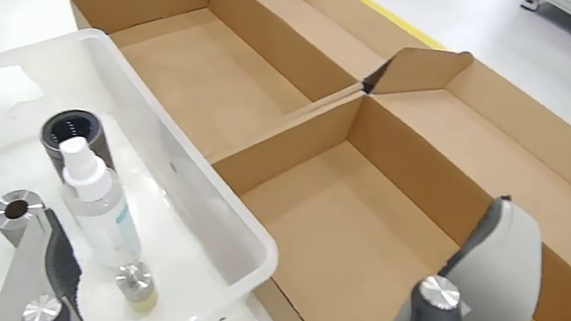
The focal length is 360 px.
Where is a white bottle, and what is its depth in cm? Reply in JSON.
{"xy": [100, 208], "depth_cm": 24.3}
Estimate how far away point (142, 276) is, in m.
0.27
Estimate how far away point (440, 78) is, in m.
0.47
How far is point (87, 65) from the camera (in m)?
0.36
